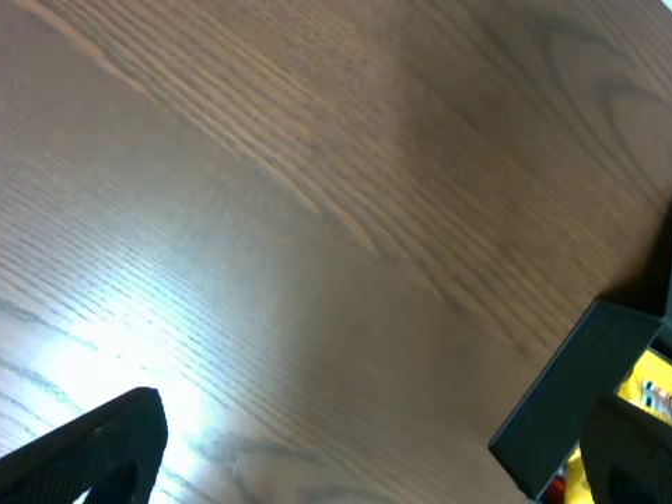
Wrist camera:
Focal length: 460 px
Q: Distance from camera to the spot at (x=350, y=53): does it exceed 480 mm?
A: nope
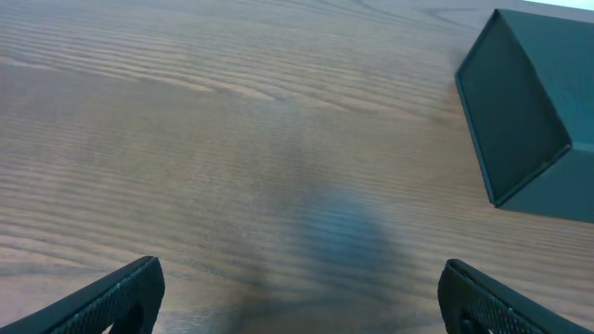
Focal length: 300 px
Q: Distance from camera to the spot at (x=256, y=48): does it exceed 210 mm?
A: yep
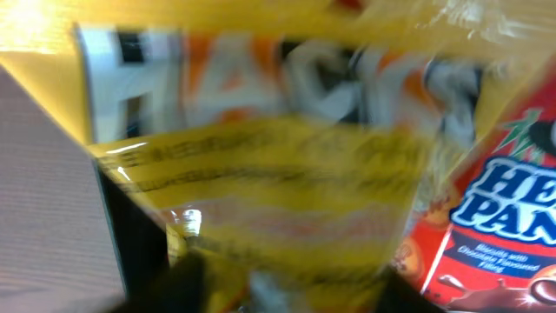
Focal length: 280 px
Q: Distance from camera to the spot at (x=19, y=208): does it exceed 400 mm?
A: nope
